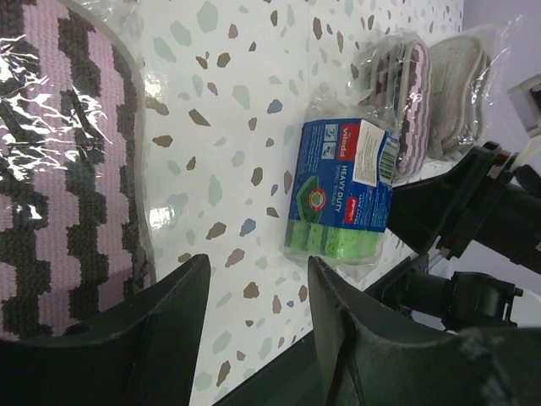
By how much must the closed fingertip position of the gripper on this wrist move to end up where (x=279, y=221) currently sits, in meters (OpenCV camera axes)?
(0.011, -0.011, 0.149)

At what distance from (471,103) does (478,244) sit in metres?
0.448

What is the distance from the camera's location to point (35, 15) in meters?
0.109

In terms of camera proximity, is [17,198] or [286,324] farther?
[286,324]

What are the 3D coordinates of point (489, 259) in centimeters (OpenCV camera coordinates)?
(46.8, 11.7, 71.7)

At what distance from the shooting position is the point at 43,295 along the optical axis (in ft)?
0.383

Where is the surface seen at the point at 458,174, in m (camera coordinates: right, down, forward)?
(0.149, -0.025, 0.267)

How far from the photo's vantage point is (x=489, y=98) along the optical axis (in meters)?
0.402

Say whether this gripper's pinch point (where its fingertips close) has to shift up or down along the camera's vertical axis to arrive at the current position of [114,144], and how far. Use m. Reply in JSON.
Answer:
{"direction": "up", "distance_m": 0.049}

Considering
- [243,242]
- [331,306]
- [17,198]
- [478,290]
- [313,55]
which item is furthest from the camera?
[478,290]

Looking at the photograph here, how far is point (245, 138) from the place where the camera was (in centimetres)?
25.5

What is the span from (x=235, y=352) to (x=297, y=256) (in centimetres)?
10.0

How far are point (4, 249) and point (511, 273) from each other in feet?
2.761

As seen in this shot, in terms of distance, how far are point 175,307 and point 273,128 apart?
20.7 centimetres

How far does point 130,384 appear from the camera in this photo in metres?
0.065

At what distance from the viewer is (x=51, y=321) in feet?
0.392

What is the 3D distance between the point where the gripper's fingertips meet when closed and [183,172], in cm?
10.0

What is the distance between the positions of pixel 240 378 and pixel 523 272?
26.56 inches

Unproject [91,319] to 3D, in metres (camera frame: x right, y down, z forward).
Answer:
(-0.045, 0.028, 0.079)

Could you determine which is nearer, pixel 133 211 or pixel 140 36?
pixel 133 211

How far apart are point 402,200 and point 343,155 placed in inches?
3.20

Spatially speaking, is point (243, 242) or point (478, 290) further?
point (478, 290)

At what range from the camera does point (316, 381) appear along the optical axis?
368 millimetres

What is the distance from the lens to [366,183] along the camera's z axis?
0.909ft

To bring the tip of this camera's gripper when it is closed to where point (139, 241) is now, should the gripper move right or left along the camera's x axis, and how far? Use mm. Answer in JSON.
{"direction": "left", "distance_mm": 52}

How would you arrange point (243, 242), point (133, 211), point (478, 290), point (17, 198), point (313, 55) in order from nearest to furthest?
point (17, 198)
point (133, 211)
point (243, 242)
point (313, 55)
point (478, 290)

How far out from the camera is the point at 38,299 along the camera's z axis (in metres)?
0.116
